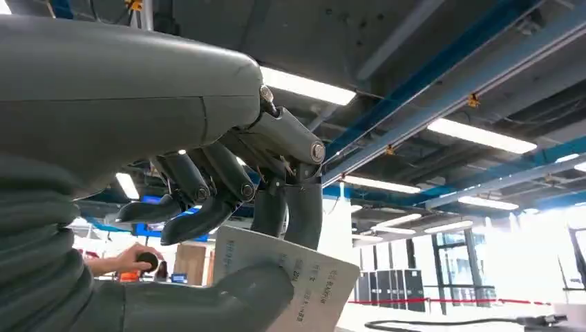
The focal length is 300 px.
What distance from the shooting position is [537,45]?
1926 millimetres

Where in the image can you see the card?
(293, 280)
